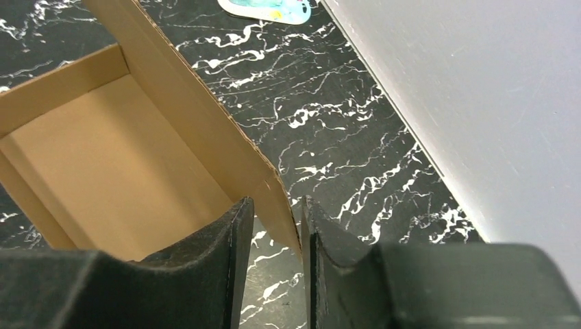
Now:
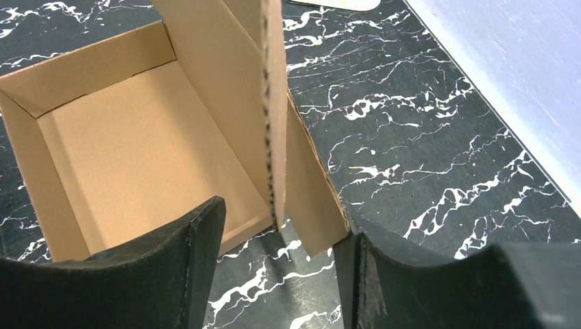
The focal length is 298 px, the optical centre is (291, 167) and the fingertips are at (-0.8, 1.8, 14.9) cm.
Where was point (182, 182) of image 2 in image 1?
[158, 189]
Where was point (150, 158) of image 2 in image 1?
[123, 170]
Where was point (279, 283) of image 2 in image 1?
[252, 265]
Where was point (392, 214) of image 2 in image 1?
[329, 201]
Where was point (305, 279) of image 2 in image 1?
[271, 259]
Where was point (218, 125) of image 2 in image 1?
[183, 139]
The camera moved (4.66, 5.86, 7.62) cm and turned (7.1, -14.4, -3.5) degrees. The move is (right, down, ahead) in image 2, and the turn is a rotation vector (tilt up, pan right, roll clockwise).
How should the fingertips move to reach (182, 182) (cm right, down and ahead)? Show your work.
Match in image 1: (158, 189)
Lens distortion: small
With the camera's turn undone = (158, 189) rotated by (-7.1, 14.4, 3.5) degrees = (237, 218)
Parallax in x = 237 - 182 = 55 px
Pixels from centre = 237 - 291 = -54 px
Depth = (focal length * move right - pixels from centre * move ahead) / parallax = (298 * 4.66 - (-54) * 7.62) / 55 = (1388.68 - (-411.48)) / 55 = 1800.16 / 55 = 32.7 cm
Right of the camera = (x - centre x) * depth / focal length = (182 - 291) * 32.7 / 298 = -12.0 cm
Down from the camera = (y - centre y) * depth / focal length = (182 - 167) * 32.7 / 298 = 1.6 cm
From the fingertips = (right, down, depth) - fingertips = (-12.0, 1.6, 32.7) - (-0.8, 1.8, 14.9) = (-11.2, -0.2, 17.8) cm
Between the fingers? no
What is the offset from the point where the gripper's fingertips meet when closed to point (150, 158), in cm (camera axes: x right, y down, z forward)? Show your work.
Match in image 1: (123, 170)
Lens distortion: small
With the camera's turn undone = (123, 170) rotated by (-7.1, 14.4, 3.5) degrees = (209, 198)
Parallax in x = 209 - 150 = 59 px
Pixels from centre = 209 - 291 = -82 px
Depth = (focal length * move right - pixels from centre * move ahead) / parallax = (298 * 4.66 - (-82) * 7.62) / 59 = (1388.68 - (-624.84)) / 59 = 2013.52 / 59 = 34.1 cm
Right of the camera = (x - centre x) * depth / focal length = (150 - 291) * 34.1 / 298 = -16.1 cm
Down from the camera = (y - centre y) * depth / focal length = (158 - 167) * 34.1 / 298 = -1.0 cm
From the fingertips = (right, down, depth) - fingertips = (-16.1, -1.0, 34.1) - (-0.8, 1.8, 14.9) = (-15.3, -2.8, 19.2) cm
Between the fingers? no
